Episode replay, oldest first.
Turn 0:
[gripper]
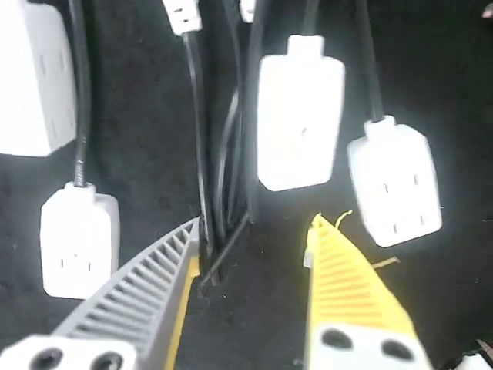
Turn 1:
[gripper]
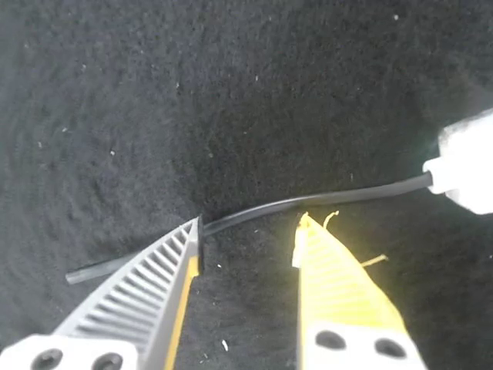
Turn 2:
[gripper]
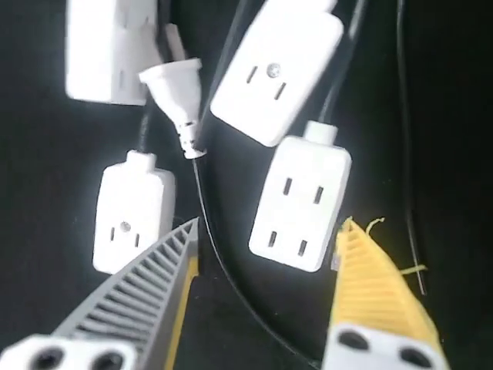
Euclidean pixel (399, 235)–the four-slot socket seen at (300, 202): 46 millimeters.
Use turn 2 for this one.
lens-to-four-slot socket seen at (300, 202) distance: 132 millimeters.
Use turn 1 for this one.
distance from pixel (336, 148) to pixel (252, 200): 36 millimeters.
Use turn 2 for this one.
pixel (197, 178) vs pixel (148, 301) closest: Pixel (148, 301).
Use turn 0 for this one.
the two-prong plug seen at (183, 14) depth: 125 millimeters.
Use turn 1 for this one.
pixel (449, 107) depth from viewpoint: 125 millimeters.
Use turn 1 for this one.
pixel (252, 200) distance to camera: 132 millimeters.
